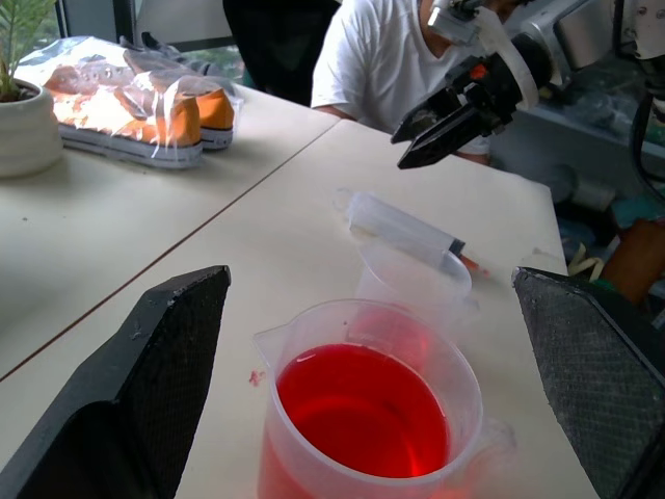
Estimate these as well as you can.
### What distance separates the surface at [200, 260] from the camera? Reply in plain English.
The depth is 36.1 centimeters.

### What distance separates the person at [390, 62] from the camera? Reply in plain English.
The depth is 90.8 centimeters.

### What distance separates the surface at [642, 323] from the camera? Reply in plain English.
The depth is 6.6 centimeters.

